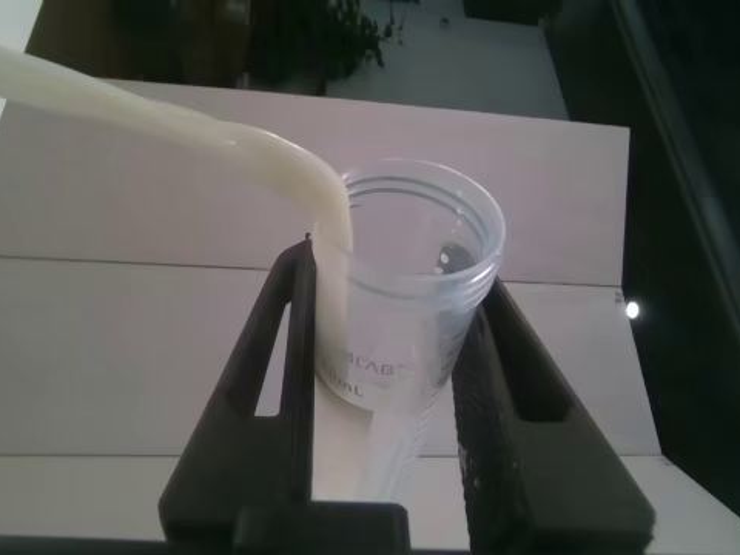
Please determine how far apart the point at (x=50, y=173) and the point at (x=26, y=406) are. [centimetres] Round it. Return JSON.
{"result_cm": 49}
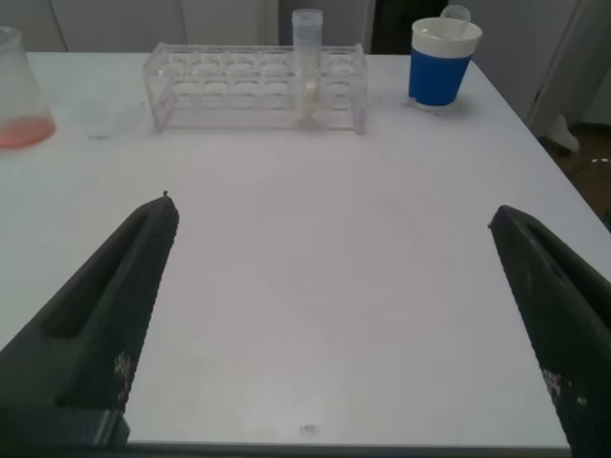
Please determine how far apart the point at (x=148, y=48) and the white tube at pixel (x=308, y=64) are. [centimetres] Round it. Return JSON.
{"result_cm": 111}
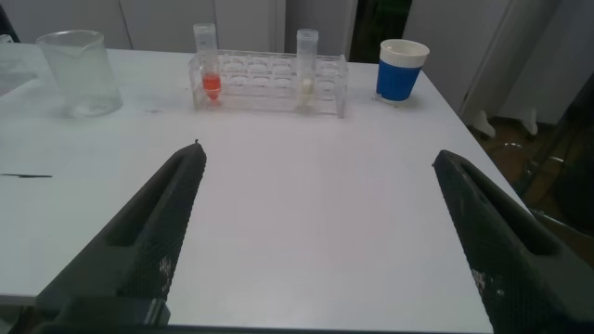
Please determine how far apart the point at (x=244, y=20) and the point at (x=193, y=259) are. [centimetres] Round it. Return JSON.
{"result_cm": 109}
